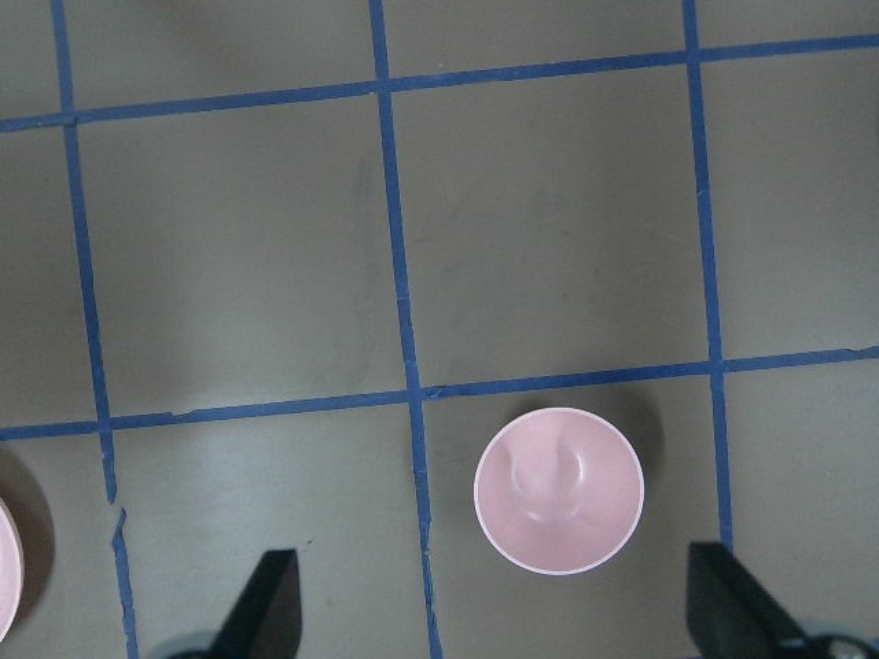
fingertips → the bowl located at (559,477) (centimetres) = 34.7
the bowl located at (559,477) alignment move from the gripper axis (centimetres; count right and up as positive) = [7.6, -8.9]
